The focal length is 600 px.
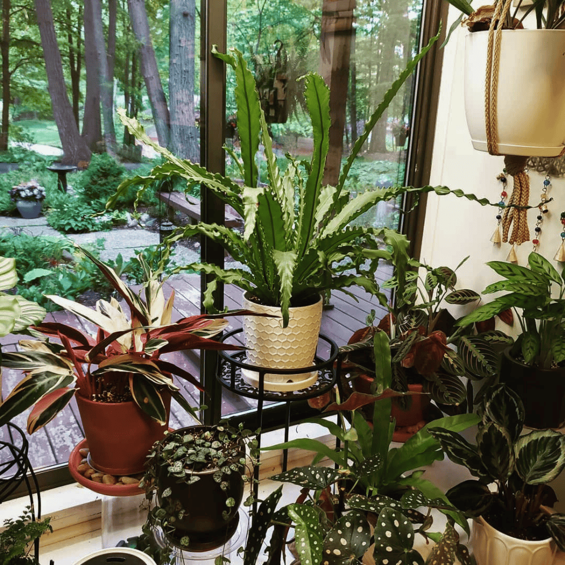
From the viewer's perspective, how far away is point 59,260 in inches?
62.6

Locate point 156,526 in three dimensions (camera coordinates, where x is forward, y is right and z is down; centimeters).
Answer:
(134, -28, 55)

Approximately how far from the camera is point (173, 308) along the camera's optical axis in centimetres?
184

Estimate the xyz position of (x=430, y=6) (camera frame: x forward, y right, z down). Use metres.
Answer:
(2.02, 0.50, -0.94)

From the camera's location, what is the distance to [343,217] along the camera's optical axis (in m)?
1.46

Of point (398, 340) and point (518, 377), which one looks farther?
point (398, 340)

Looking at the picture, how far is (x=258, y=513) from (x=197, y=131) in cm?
104

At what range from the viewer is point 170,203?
5.70ft

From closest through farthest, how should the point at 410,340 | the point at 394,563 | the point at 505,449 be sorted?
the point at 394,563
the point at 505,449
the point at 410,340

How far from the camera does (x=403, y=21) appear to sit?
79.7 inches

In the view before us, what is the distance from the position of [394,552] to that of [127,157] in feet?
3.87

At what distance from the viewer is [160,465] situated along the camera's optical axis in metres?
1.26

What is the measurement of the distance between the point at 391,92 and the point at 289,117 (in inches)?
19.9

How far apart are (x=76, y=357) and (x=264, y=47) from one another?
1.06 meters

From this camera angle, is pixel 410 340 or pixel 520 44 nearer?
pixel 520 44

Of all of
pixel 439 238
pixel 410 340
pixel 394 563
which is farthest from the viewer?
pixel 439 238

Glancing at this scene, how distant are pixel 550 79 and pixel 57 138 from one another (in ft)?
3.91

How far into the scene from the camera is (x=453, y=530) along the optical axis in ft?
4.38

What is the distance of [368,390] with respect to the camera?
1813mm

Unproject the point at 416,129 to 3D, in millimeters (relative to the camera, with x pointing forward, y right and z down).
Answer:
(2127, 480, -548)

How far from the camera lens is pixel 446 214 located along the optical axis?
6.89 ft

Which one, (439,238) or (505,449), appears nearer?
(505,449)

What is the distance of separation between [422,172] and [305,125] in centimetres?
52
